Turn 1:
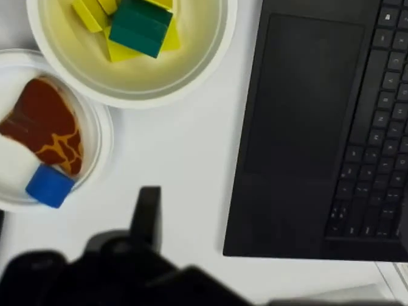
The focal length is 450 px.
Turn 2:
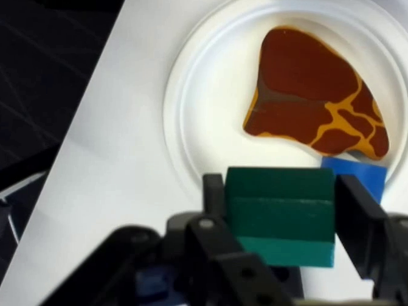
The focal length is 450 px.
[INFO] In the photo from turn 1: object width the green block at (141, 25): 42 mm
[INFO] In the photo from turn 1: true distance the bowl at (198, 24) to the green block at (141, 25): 61 mm
